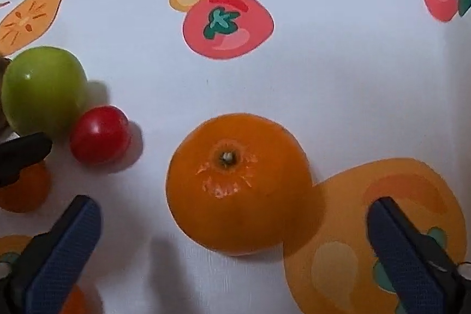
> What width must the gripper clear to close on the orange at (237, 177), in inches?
Around 2.1 in across.
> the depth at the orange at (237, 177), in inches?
4.6 in, roughly.
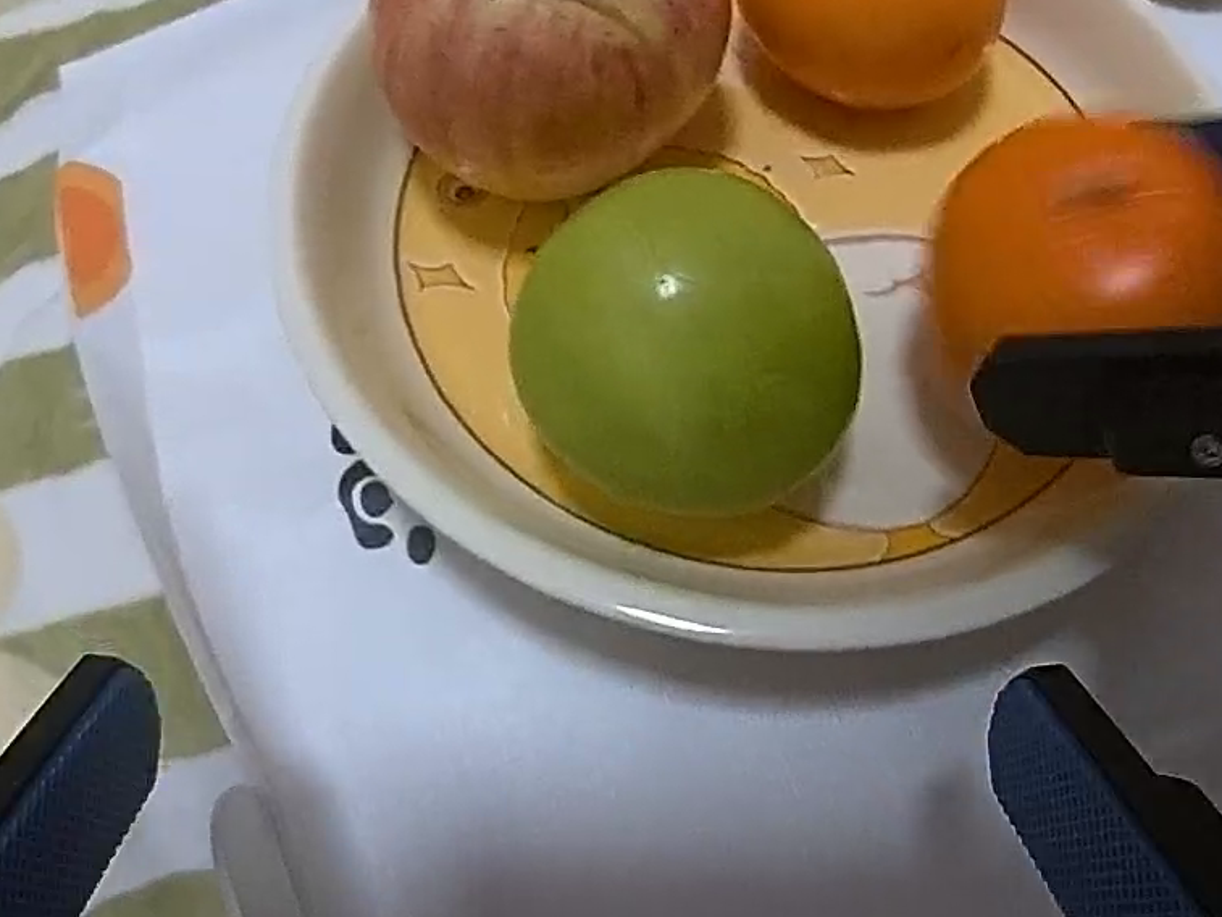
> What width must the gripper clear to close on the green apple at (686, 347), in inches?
Around 2.1 in across.
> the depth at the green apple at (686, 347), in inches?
5.4 in, roughly.
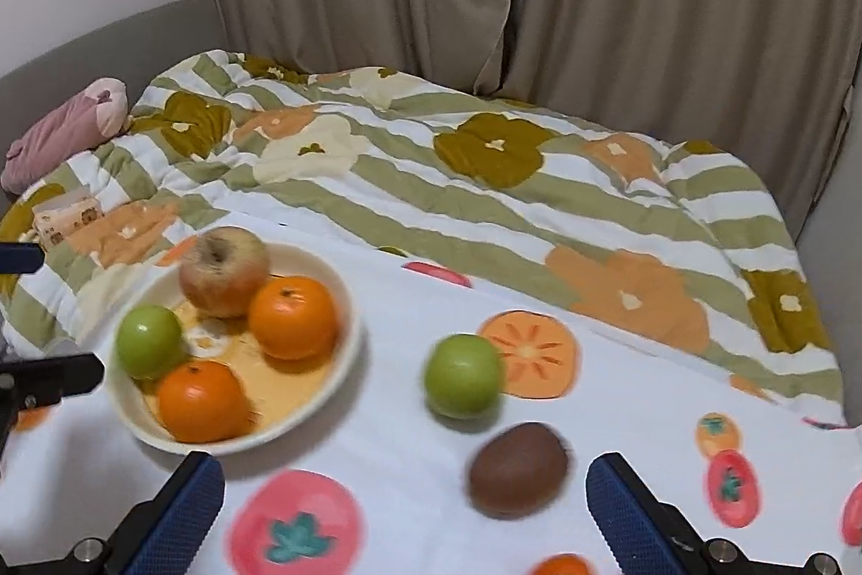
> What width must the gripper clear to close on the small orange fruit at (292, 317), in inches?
Around 2.4 in across.
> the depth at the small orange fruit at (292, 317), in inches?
10.8 in, roughly.
